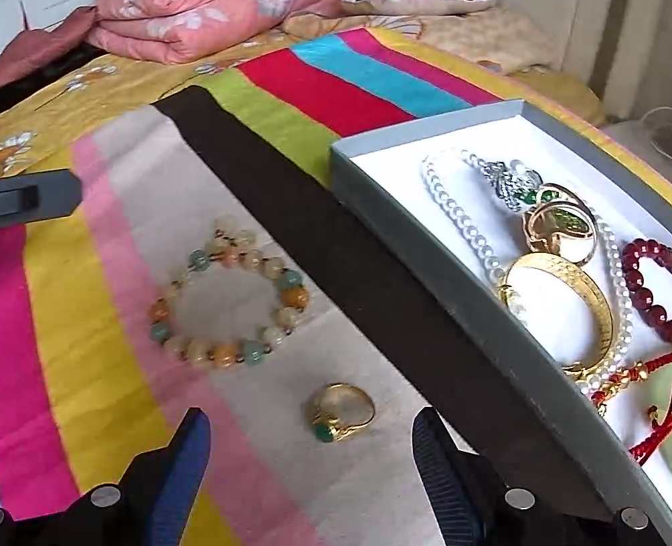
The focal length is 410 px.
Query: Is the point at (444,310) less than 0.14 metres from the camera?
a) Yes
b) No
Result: b
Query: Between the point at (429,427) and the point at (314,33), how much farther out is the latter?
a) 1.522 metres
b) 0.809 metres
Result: b
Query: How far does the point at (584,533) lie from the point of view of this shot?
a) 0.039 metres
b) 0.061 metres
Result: b
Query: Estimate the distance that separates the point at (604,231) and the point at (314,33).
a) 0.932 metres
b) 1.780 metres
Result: a
